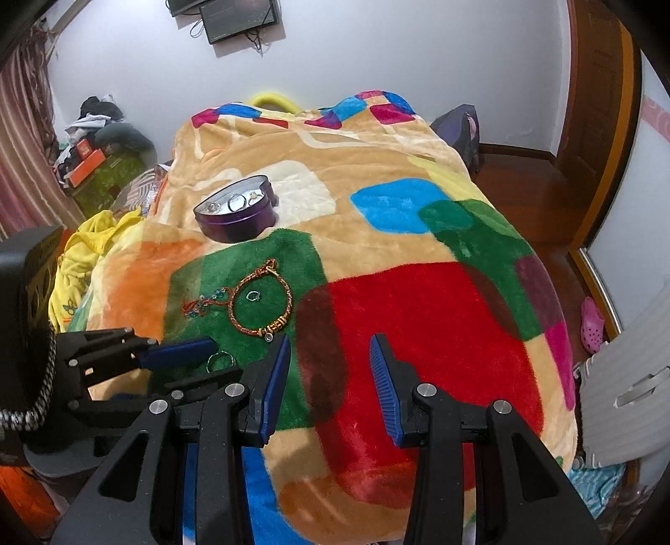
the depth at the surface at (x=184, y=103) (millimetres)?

1170 mm

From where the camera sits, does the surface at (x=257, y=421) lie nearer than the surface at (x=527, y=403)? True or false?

True

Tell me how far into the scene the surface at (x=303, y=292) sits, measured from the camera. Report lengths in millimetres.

193 mm

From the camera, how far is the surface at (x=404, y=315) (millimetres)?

163 mm

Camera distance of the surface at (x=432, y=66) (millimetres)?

1018 mm

